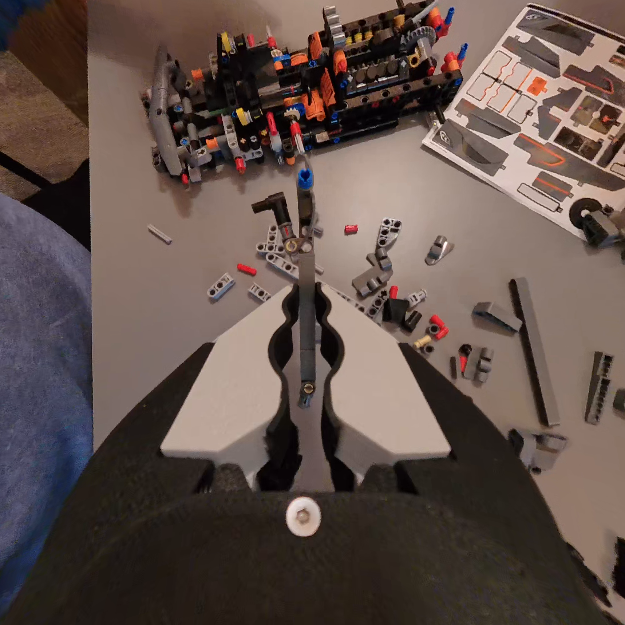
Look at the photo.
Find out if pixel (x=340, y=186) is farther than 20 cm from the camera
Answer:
yes
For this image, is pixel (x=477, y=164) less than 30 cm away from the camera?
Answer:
yes
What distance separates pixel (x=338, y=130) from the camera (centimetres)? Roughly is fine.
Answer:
24
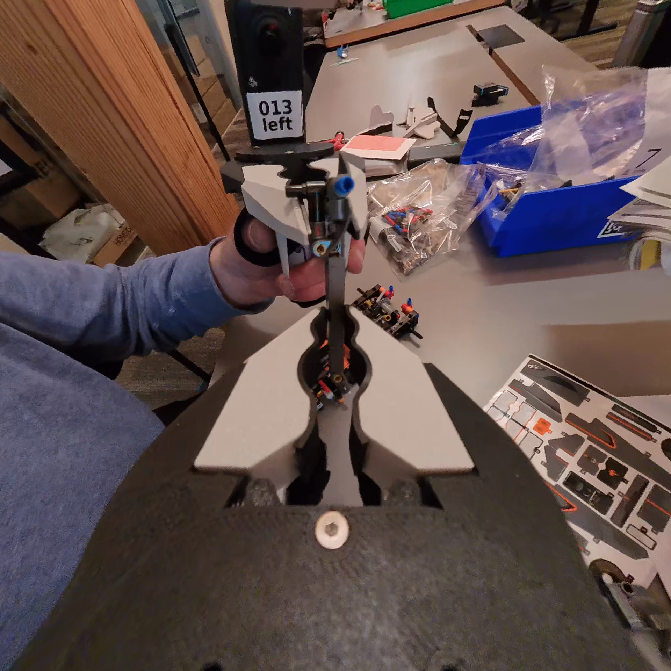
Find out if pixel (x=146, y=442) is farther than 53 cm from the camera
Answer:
no
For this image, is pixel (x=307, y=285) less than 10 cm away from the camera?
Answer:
no
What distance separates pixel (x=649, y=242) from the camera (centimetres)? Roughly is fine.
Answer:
23
